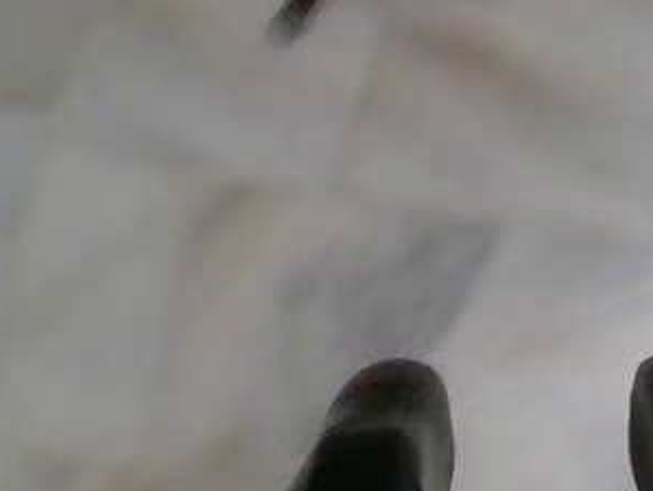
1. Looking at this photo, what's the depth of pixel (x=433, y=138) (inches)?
Roughly 30.4 inches.
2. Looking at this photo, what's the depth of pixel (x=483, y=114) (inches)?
Roughly 30.4 inches.
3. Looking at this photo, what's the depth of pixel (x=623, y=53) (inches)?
Roughly 30.4 inches.
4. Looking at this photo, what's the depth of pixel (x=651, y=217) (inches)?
Roughly 27.5 inches.
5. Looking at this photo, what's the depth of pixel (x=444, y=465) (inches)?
Roughly 3.3 inches.
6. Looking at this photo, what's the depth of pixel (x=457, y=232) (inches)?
Roughly 28.8 inches.
